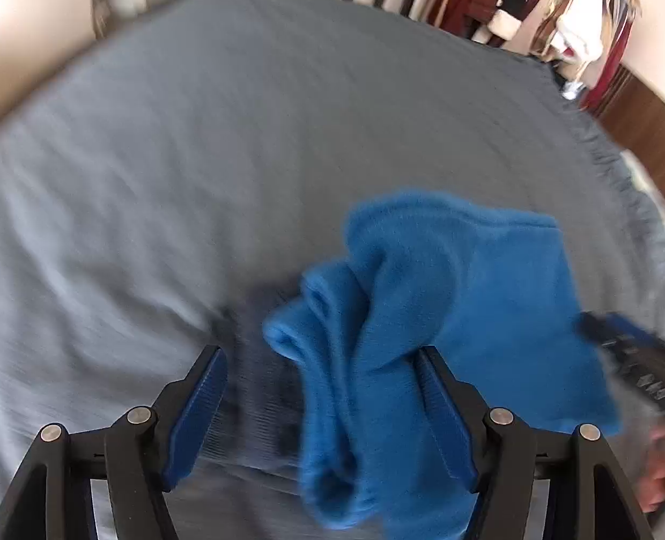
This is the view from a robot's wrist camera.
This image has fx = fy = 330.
> which one is more distant the grey bedspread located at [161, 169] or point [603, 268]
Answer in JSON.
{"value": "point [603, 268]"}
> What is the distance between the camera and point [370, 58], in inches? Answer in JSON.
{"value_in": 23.8}
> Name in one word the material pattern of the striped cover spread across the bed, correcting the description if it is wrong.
Plain
> Figure out whether point [501, 314] or point [334, 169] is nearer the camera. Answer in JSON.
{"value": "point [501, 314]"}
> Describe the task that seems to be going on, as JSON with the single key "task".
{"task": "handling or folding fabric items on a bed"}
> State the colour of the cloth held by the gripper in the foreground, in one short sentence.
The cloth is blue.
> Point [412, 185] or point [274, 228], which one's closer? Answer in JSON.
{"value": "point [274, 228]"}
